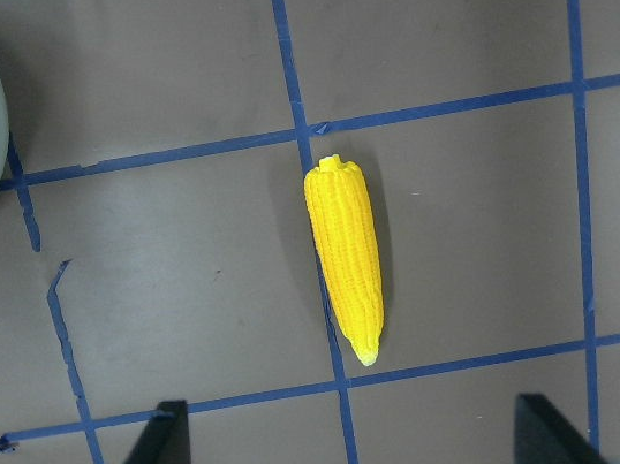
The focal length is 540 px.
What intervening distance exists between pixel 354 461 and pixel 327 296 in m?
0.17

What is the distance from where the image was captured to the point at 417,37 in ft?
1.43

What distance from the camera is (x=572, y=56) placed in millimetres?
441

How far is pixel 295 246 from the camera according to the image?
1.568ft

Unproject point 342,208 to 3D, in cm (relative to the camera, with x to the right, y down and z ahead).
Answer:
(2.6, -1.8, 42.2)

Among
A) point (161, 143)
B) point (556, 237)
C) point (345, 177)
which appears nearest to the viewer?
point (345, 177)

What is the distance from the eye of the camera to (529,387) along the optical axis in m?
0.52

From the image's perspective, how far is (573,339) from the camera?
507 millimetres

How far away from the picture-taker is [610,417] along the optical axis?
0.53 m

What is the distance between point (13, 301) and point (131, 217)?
0.14m

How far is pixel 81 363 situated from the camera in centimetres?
50.1

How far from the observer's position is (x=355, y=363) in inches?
19.99

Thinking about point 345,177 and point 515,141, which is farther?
point 515,141

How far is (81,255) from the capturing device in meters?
0.47

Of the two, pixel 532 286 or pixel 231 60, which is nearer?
pixel 231 60

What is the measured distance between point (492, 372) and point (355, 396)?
132 millimetres

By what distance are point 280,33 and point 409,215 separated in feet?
0.62

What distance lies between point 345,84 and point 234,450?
14.25 inches

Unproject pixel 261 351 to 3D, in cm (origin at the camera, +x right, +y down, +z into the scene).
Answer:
(-4.6, 11.2, 50.3)

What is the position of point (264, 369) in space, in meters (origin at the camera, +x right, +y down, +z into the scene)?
(-0.043, 0.129, 0.508)

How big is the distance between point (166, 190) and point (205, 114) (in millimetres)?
74

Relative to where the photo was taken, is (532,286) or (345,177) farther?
(532,286)

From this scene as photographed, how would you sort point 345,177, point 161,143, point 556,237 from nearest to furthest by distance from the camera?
point 345,177, point 161,143, point 556,237
